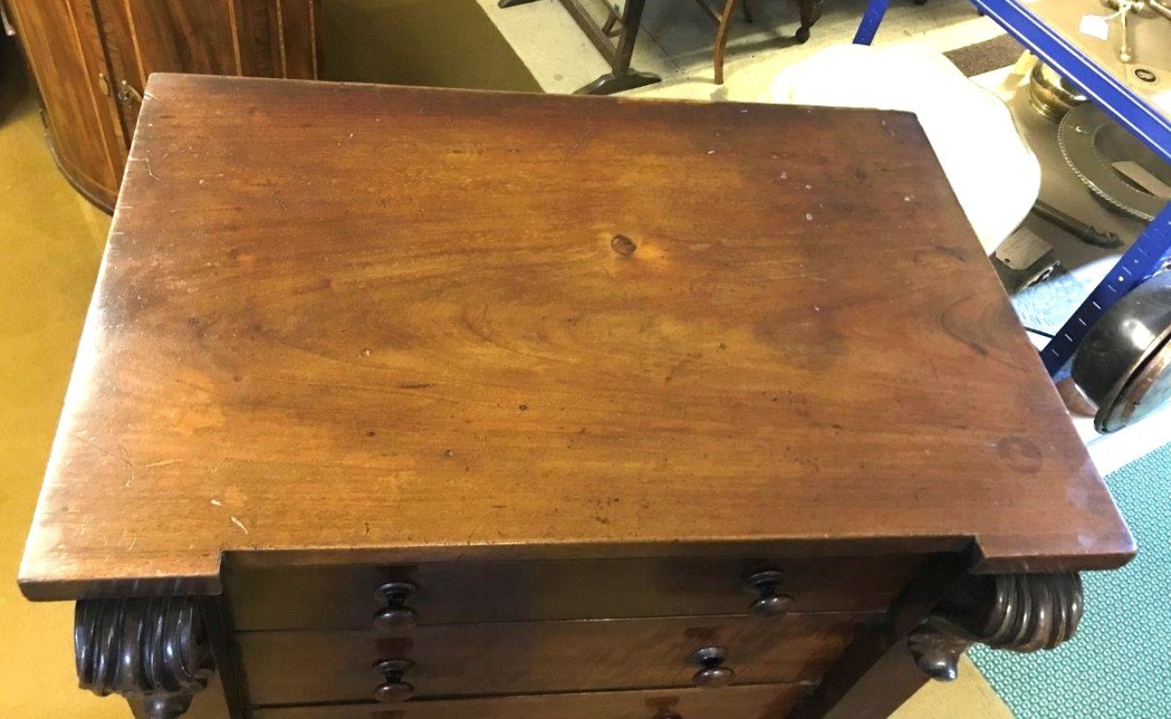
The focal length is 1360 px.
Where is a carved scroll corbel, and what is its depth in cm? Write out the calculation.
Pixel: (998, 619)
Opposite edges: (908, 645), (1081, 593)
Span in pixels = √((1081 - 908)² + (645 - 593)²) = 181 px
True span ≈ 10.1 cm
Distance from the camera = focal length · true span / span in pixels = 1360 · 10.1 / 181 = 75.9 cm
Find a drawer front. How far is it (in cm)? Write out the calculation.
Pixel: (554, 588)
Opposite edges: (231, 597), (919, 565)
Span in pixels = √((919 - 231)² + (597 - 565)²) = 689 px
True span ≈ 38.7 cm
Distance from the camera = focal length · true span / span in pixels = 1360 · 38.7 / 689 = 76.4 cm
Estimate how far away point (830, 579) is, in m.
0.796
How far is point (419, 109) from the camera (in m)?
0.870
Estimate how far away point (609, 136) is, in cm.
88.4
